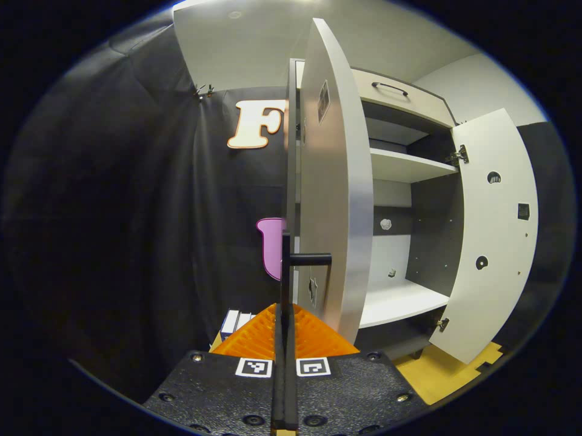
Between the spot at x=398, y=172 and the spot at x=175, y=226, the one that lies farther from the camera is the spot at x=175, y=226.
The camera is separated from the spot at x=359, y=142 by 102 mm.
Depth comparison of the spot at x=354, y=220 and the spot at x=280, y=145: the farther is the spot at x=280, y=145.
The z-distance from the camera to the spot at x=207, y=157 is 750 mm.
